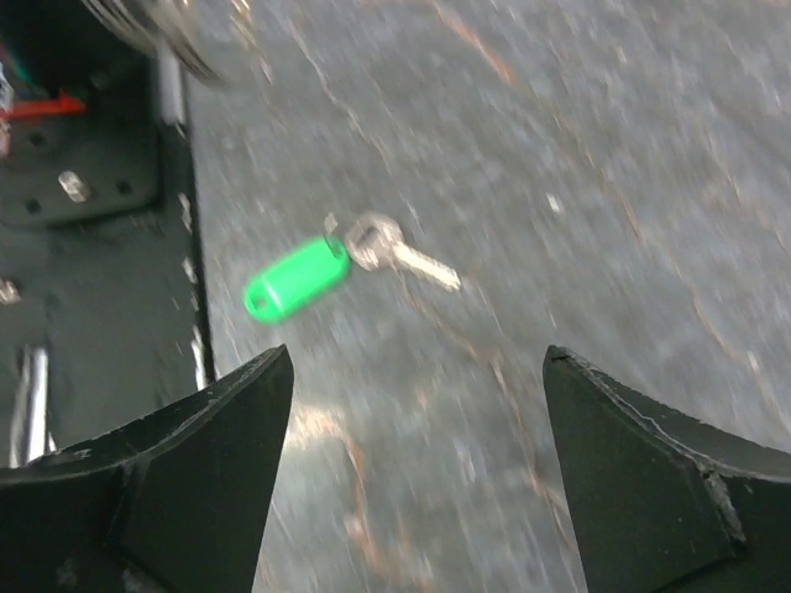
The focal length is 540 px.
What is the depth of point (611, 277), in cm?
23.1
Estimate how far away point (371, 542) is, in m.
0.188
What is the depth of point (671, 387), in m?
0.210
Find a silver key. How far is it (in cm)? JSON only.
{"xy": [376, 246], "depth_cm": 23.8}
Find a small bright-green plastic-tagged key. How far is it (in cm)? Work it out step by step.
Pixel: (310, 268)
Edges: (249, 310), (343, 247)
Span in the image = √((343 − 249)² + (310 − 247)²) = 113 px
Real span ≈ 4.8 cm
Depth = focal length × real span / span in the image = 540 × 4.8 / 113 = 22.9 cm
